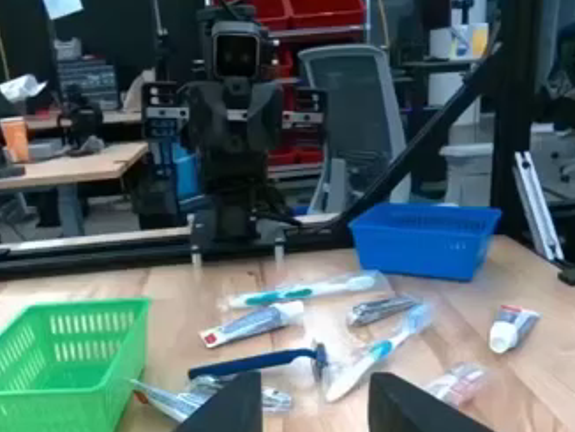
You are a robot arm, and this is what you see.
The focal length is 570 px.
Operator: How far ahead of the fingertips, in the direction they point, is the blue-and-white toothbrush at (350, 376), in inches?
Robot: About 12.3 inches.
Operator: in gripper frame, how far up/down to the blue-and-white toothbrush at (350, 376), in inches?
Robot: Go 6.1 inches down.
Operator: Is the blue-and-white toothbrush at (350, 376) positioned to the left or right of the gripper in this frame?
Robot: Going by the photo, right.
